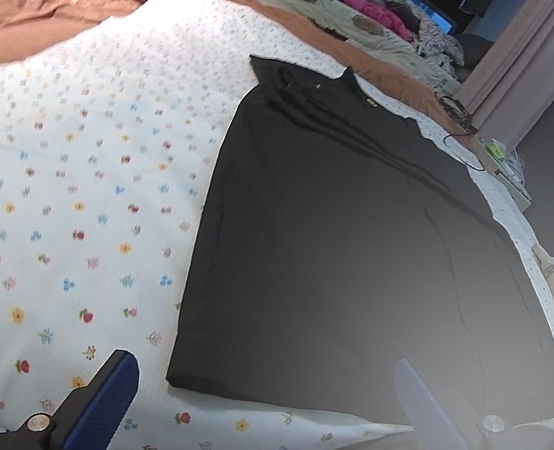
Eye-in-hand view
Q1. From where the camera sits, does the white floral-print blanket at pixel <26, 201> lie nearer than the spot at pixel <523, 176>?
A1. yes

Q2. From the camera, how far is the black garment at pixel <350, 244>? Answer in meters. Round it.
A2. 0.26 meters

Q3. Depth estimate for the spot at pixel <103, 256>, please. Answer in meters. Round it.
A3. 0.16 meters

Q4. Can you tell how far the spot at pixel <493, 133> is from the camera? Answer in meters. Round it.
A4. 1.64 meters

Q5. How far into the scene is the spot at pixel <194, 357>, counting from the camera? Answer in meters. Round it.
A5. 0.14 meters

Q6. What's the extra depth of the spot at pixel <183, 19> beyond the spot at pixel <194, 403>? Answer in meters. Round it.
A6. 0.47 meters

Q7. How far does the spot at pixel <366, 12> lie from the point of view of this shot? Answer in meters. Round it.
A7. 1.51 meters

